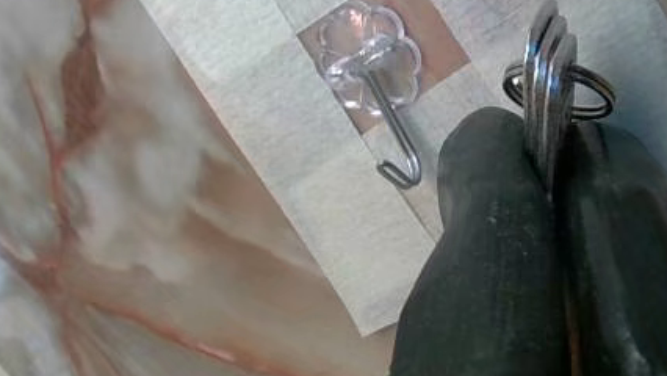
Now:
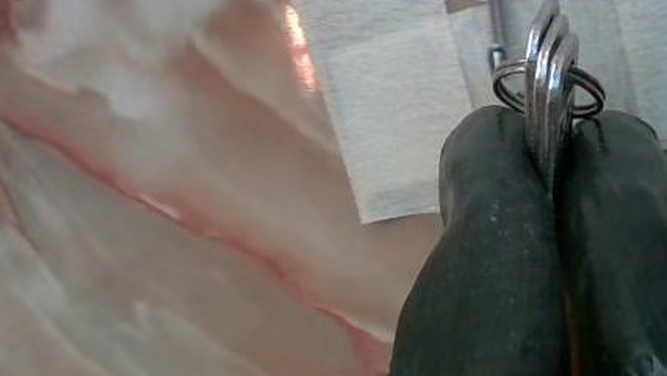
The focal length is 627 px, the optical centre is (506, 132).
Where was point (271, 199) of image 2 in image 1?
[293, 329]
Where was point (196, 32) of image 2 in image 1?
[190, 198]
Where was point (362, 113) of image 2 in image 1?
[331, 238]
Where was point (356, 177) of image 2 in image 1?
[347, 295]
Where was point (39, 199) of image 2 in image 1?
[134, 364]
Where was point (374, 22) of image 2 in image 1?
[310, 157]
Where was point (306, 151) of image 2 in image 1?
[302, 280]
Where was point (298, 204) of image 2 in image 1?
[314, 329]
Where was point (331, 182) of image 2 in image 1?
[330, 304]
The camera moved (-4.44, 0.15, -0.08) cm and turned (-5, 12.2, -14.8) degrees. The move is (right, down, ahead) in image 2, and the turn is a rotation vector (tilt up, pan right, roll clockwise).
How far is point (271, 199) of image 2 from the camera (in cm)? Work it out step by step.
Match in image 1: (293, 329)
Lens distortion: small
Corrected for the turn = (293, 329) rotated by (5, -12.2, 14.8) degrees = (95, 205)
Shift in x = 95 - 271 = -176 px
Pixels from centre = 95 - 506 = -411 px
Depth = (focal length · move right - pixels from centre · move ahead) / shift = (627 · (-4.44) - (-411) · (-0.08)) / (-176) = (-2783.88 - 32.88) / (-176) = -2816.76 / (-176) = 16.0 cm
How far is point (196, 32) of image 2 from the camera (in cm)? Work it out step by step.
Match in image 1: (190, 198)
Lens distortion: small
Corrected for the turn = (190, 198) rotated by (5, -12.2, 14.8) degrees = (0, 35)
Shift in x = 0 - 196 = -196 px
Pixels from centre = 0 - 506 = -506 px
Depth = (focal length · move right - pixels from centre · move ahead) / shift = (627 · (-4.44) - (-506) · (-0.08)) / (-196) = (-2783.88 - 40.48) / (-196) = -2824.36 / (-196) = 14.4 cm
